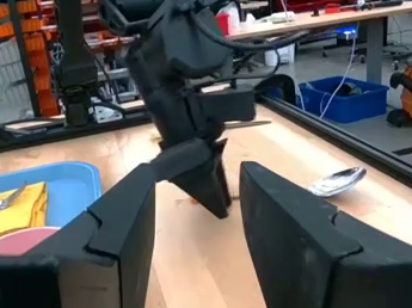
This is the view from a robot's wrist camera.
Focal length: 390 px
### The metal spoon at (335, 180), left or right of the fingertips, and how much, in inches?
Approximately 7.4 in to the right.

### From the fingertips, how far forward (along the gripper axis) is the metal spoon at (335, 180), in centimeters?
The metal spoon at (335, 180): 28.1 cm.

